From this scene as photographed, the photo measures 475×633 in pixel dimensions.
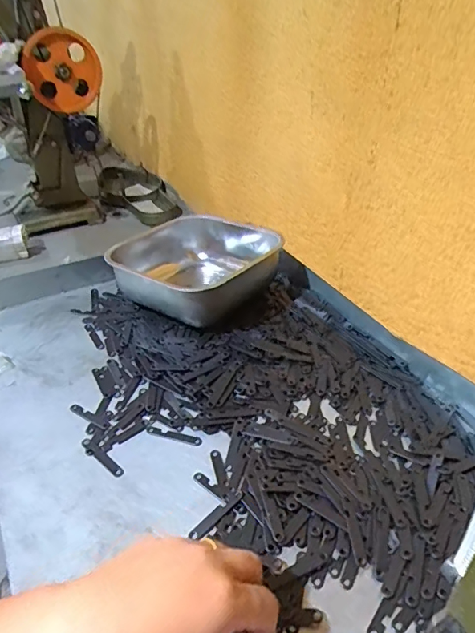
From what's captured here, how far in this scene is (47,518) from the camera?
14.20 inches

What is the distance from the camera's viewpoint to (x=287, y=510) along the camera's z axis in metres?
0.359

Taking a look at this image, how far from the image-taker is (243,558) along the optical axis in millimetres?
277

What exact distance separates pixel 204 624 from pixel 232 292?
1.118 feet

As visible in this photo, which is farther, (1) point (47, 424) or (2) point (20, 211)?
(2) point (20, 211)

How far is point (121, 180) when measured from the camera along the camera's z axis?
2.803 meters

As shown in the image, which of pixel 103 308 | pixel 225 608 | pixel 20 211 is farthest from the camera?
pixel 20 211

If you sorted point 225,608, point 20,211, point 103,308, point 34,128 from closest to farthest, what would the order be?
1. point 225,608
2. point 103,308
3. point 34,128
4. point 20,211

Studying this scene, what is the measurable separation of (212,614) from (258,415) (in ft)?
0.721

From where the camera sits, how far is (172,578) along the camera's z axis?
23.9cm

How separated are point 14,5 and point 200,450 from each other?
7.396 feet

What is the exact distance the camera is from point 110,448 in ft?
1.365

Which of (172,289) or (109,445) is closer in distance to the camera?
(109,445)

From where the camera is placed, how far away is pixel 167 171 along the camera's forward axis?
272.7 cm

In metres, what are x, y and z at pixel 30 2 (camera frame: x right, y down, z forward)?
(-0.884, -1.348, 2.023)

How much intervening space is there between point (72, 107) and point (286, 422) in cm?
230.2

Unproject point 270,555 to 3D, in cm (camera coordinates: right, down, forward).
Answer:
(2.3, 16.8, 33.2)

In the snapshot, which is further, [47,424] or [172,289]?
[172,289]

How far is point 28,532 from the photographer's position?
1.146 ft

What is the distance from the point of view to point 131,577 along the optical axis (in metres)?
0.243

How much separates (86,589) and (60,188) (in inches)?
100.78

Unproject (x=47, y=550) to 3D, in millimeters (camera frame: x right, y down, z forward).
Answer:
(-137, 169, 341)

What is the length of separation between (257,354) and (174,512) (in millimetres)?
193
